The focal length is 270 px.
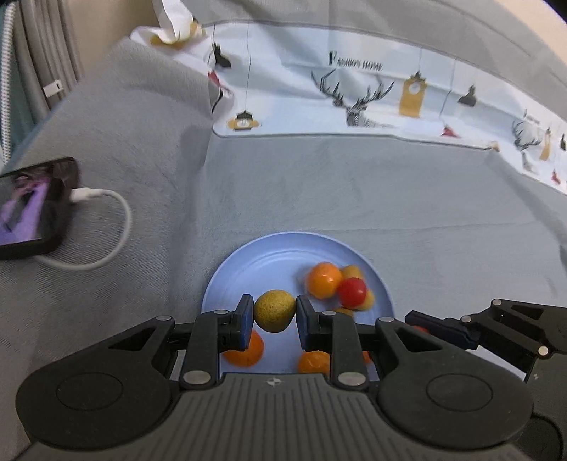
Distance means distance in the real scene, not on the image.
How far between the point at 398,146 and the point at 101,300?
51.8 cm

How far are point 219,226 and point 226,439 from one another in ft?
0.946

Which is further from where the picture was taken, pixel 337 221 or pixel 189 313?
pixel 337 221

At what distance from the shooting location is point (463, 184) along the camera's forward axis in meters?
0.416

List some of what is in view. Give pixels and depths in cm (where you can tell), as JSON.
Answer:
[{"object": "round yellow-green fruit", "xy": [275, 310], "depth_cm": 13.0}, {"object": "white charging cable", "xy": [128, 220]}, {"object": "grey cloth", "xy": [354, 199], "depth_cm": 37.2}, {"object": "phone", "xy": [32, 209]}, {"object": "light blue plate", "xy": [248, 262], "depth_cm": 28.0}]

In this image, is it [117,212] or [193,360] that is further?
[117,212]

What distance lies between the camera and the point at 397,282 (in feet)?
0.990

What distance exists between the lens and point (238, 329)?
10.0cm

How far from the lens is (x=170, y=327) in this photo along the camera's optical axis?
3.50 inches

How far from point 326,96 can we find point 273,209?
0.325m

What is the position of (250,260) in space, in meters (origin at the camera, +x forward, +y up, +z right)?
(0.281, -0.025, -0.029)

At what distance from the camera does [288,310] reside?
5.20 inches

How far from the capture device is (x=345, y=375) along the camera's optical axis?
2.39 inches

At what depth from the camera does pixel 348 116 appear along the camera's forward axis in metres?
0.493

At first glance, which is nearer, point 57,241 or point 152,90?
point 57,241

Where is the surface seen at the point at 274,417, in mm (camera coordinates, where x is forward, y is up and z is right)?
(47, -39, -1)

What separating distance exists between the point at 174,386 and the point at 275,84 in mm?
539

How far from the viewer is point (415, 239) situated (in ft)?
1.117
